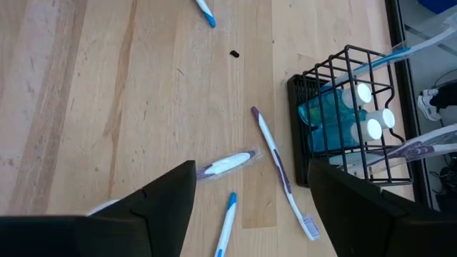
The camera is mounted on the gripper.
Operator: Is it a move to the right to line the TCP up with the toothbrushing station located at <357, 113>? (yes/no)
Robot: yes
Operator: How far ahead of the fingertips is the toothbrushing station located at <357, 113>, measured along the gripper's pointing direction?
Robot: Approx. 12.5 centimetres.
